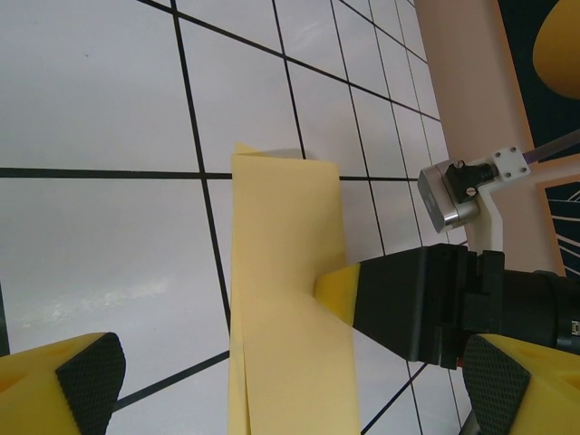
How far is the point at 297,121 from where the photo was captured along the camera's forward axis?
284 mm

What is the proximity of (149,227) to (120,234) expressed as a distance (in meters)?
0.015

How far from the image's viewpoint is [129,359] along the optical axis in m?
0.156

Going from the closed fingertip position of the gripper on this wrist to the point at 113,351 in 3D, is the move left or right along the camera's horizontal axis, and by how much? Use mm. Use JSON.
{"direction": "left", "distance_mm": 45}

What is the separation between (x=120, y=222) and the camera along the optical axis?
0.541 feet

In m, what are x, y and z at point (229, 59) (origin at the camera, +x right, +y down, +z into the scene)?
(-0.039, -0.107, 0.239)

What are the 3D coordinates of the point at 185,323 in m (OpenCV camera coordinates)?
(-0.052, 0.052, 0.180)

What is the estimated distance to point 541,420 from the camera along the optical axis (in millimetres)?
65

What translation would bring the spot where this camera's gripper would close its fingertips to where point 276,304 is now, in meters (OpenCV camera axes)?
(-0.009, 0.020, 0.136)

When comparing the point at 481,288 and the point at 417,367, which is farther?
the point at 417,367

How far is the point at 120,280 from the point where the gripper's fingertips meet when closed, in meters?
0.102

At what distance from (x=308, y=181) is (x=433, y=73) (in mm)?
513

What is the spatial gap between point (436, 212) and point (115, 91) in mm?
203

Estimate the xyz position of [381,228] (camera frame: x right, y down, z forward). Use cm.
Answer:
(9.2, 0.9, 35.8)

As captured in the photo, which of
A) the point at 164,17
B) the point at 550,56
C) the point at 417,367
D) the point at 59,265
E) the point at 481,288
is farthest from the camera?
the point at 550,56

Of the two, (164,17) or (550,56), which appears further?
(550,56)

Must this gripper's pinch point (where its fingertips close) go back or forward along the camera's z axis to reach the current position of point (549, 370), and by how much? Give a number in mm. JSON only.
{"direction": "back", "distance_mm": 25}

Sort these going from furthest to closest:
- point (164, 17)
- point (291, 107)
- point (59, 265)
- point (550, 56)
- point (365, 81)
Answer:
point (550, 56)
point (365, 81)
point (291, 107)
point (164, 17)
point (59, 265)

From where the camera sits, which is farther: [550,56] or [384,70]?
[550,56]

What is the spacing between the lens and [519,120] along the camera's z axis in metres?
0.582

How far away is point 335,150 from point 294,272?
0.127m

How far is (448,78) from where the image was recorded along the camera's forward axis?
643 millimetres

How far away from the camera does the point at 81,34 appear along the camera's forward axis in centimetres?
16.7

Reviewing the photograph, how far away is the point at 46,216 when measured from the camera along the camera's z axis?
143 millimetres

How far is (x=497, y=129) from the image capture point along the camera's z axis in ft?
1.977

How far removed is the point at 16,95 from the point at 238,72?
0.136 m

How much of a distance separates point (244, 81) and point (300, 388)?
0.209m
